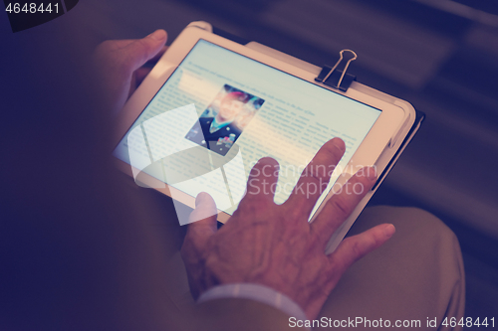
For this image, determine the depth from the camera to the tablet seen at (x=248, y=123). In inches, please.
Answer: 13.0
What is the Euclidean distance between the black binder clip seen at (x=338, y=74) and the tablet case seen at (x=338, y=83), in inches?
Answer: 0.4
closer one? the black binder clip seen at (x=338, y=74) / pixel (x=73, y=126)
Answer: pixel (x=73, y=126)
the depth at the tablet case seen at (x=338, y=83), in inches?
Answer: 13.0
